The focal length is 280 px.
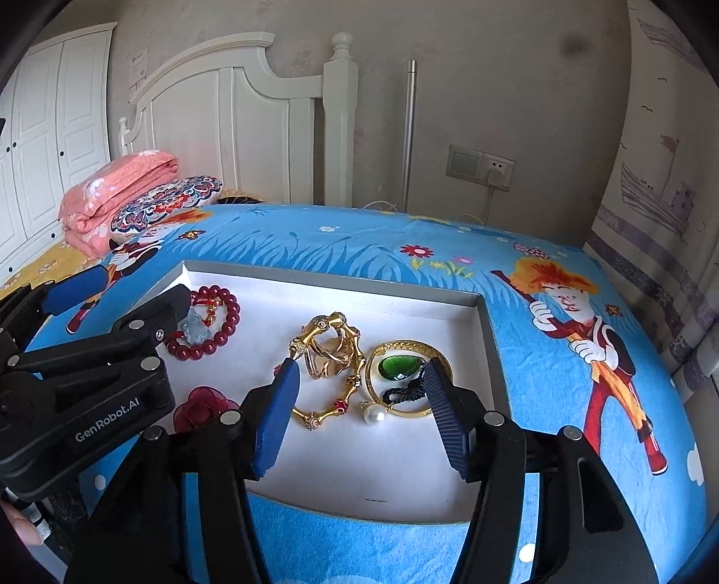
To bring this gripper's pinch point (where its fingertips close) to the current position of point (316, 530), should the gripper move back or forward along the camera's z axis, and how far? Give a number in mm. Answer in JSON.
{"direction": "back", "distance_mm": 26}

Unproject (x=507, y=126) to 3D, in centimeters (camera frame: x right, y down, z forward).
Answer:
(36.5, -42.9, 53.0)

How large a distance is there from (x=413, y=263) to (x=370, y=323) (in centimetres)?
12.0

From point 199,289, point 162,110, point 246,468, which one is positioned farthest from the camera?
point 162,110

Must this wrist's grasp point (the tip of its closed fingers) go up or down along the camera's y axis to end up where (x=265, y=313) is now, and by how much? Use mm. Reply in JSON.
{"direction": "up", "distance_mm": 23}

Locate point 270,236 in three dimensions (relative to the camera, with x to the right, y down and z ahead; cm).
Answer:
(-12.3, -8.2, 35.5)

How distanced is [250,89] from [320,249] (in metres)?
0.751

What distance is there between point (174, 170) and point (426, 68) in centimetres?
106.6

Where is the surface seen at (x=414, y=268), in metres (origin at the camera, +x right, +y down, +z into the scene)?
(0.059, -0.032, 0.305)

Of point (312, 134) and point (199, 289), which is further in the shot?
point (312, 134)

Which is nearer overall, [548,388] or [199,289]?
[548,388]

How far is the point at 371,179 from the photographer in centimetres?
74.8

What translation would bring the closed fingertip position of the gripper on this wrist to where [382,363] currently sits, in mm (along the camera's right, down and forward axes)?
(13, 8, 55)

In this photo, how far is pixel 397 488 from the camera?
12.4 centimetres

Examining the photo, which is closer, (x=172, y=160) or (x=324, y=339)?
(x=324, y=339)

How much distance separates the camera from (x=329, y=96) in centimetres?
58.6

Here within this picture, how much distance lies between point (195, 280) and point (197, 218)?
21.6cm

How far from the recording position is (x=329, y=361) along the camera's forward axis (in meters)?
0.183

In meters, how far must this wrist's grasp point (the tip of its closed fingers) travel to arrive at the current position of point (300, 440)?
0.063

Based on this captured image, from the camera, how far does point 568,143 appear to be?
1.561 feet

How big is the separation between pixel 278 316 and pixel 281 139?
72.8 centimetres

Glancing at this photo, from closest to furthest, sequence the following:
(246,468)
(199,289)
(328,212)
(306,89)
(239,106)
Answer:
(246,468) → (199,289) → (328,212) → (306,89) → (239,106)

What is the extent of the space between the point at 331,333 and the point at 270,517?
0.139 m

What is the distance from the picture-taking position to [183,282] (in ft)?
0.793

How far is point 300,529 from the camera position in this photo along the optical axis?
103mm

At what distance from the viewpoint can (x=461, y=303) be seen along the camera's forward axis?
219 mm

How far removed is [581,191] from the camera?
52.4 centimetres
